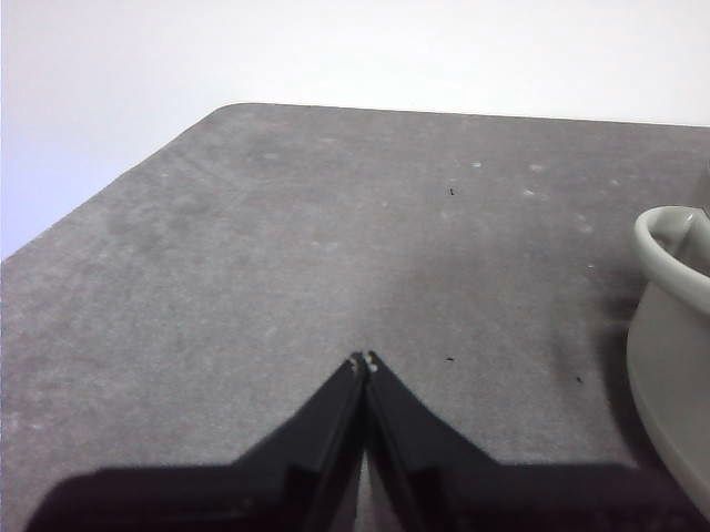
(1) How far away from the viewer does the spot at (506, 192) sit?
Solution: Close to 50.3 centimeters.
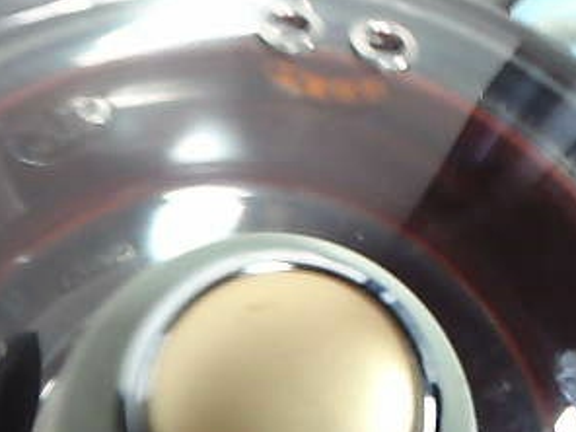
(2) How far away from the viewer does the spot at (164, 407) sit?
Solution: Close to 12.8 centimeters.
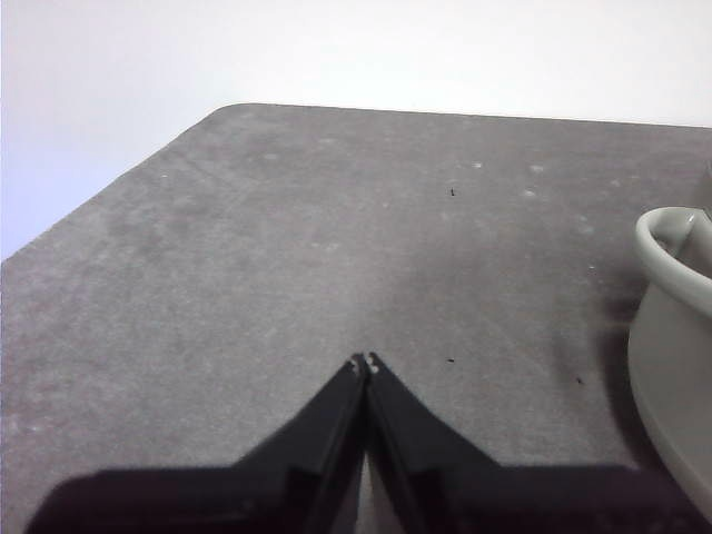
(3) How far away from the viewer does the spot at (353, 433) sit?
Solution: Close to 10.3 centimeters.
